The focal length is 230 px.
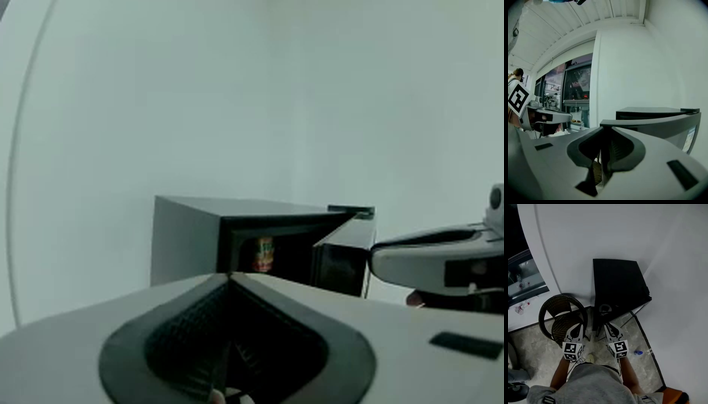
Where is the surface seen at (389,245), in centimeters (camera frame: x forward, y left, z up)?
(17.7, -11.2, -3.8)

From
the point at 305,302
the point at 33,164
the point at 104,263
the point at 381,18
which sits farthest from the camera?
the point at 381,18

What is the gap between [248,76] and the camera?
2.758 ft

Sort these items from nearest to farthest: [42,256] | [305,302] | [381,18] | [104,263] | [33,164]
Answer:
[305,302], [33,164], [42,256], [104,263], [381,18]

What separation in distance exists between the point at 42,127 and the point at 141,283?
1.570ft

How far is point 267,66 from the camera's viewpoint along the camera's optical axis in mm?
942

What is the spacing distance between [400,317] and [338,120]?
0.945 meters

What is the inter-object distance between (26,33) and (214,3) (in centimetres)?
68.1

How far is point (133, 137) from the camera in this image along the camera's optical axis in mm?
523

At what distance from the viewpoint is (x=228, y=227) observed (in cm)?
31.0

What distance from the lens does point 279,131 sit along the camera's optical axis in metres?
0.975

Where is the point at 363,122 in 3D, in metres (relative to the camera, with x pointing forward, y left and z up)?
(0.824, -0.451, 0.298)

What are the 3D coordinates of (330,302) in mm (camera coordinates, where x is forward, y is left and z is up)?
(89, -31, -41)

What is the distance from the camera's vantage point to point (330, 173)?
919mm

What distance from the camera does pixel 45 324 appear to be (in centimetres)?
5.4

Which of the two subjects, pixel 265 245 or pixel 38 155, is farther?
pixel 265 245

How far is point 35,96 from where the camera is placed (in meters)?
0.319

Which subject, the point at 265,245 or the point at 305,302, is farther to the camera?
the point at 265,245

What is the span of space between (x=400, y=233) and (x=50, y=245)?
1054mm

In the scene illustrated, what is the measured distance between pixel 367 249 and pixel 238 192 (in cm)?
70.7

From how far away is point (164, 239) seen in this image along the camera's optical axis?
493mm

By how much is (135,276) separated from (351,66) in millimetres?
1105

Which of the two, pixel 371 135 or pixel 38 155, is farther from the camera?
pixel 371 135
